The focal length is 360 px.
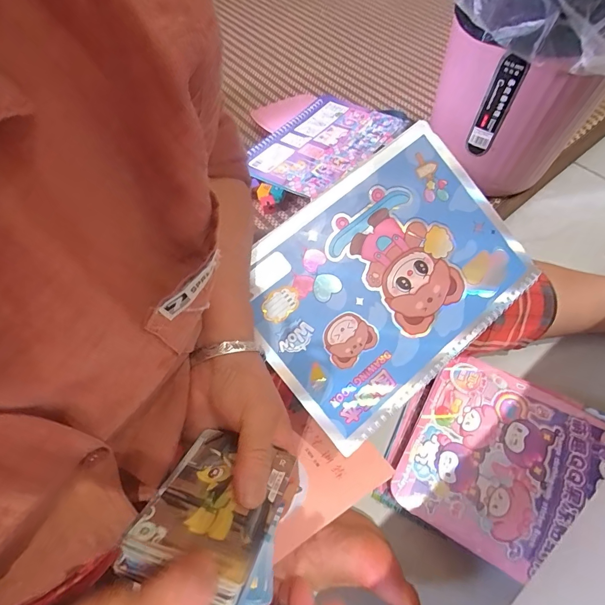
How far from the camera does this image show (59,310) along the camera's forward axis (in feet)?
0.435

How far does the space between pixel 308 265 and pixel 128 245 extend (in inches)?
8.33

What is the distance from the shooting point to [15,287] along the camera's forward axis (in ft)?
0.411

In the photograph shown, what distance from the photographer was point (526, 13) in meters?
0.365

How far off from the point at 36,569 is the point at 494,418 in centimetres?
40.5

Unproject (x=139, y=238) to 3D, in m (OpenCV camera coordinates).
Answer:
(-0.072, -0.029, 0.158)

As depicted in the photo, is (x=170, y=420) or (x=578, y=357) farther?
(x=578, y=357)

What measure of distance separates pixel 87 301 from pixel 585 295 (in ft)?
1.727

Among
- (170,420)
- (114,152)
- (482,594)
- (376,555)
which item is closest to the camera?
(114,152)

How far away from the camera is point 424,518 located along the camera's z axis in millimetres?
351

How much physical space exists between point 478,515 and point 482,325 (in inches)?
7.28

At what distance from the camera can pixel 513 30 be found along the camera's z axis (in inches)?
15.05

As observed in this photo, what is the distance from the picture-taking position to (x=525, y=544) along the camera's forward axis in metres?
0.330

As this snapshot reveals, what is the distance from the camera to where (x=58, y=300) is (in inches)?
5.19

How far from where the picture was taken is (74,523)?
19.9 cm

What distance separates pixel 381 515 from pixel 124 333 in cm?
35.2

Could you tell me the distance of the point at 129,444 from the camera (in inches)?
8.72

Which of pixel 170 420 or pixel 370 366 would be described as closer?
pixel 170 420

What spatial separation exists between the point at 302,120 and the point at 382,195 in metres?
0.304

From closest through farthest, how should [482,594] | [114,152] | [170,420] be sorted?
[114,152]
[170,420]
[482,594]

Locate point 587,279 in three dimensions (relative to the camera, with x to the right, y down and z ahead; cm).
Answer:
(35.2, -2.8, 44.0)

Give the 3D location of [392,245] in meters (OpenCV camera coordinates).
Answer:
(0.092, -0.059, 0.366)
